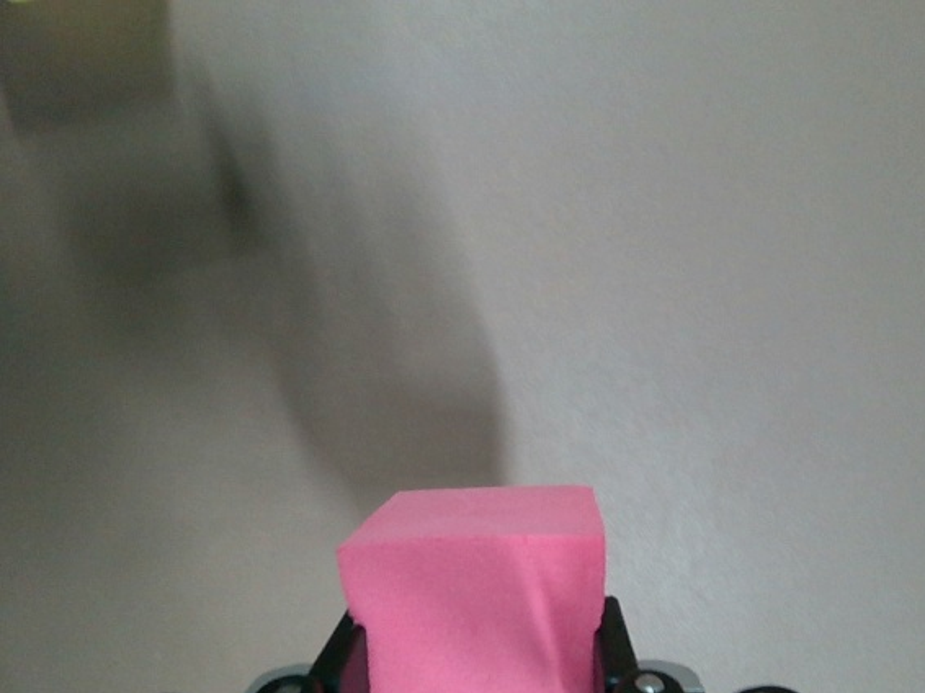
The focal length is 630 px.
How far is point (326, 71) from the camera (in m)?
0.243
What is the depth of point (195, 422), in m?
0.252
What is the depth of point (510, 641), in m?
0.139
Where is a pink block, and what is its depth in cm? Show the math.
Pixel: (474, 587)
Endpoints: (368, 635), (592, 635)
Span in the image = 592 - 368 = 224 px
True span ≈ 4.9 cm
Depth = focal length × true span / span in the image = 630 × 4.9 / 224 = 13.8 cm
